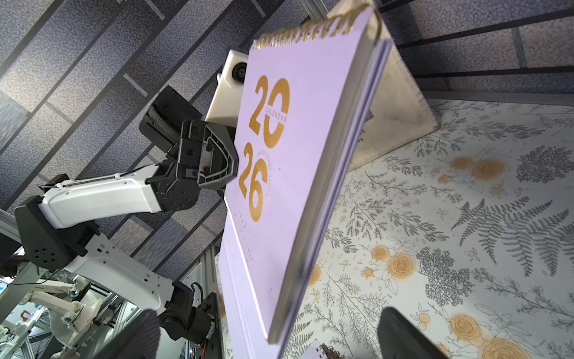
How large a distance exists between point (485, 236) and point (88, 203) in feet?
1.885

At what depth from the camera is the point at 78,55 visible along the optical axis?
1.896 ft

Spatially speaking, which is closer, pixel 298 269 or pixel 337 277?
pixel 298 269

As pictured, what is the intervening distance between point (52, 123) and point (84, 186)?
0.418m

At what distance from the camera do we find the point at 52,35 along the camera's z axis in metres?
0.548

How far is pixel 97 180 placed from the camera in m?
0.374

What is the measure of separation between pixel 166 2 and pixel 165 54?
0.113m

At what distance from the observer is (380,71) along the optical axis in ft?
0.271

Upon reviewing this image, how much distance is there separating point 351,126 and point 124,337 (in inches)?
3.81

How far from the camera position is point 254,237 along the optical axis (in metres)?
0.152

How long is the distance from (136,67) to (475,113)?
781 millimetres

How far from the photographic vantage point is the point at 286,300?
0.114m

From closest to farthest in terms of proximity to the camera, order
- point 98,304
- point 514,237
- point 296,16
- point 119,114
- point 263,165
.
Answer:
point 263,165 → point 514,237 → point 119,114 → point 296,16 → point 98,304

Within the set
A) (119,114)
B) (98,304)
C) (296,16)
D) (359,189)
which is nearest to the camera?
(359,189)

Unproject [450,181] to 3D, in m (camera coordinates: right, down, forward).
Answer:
(0.272, 0.003, 0.447)

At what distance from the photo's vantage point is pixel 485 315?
30.9 centimetres

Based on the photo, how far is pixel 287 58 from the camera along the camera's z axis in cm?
13.1

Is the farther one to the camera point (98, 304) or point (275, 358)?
point (98, 304)

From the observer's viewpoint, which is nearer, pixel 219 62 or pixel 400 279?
pixel 400 279

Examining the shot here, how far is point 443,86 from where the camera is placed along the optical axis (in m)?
0.615

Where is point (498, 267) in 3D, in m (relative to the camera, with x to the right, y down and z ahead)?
(0.257, 0.100, 0.330)

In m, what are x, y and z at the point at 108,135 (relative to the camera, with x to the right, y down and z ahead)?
(-0.503, -0.115, 0.657)

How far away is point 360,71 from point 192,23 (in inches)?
28.63
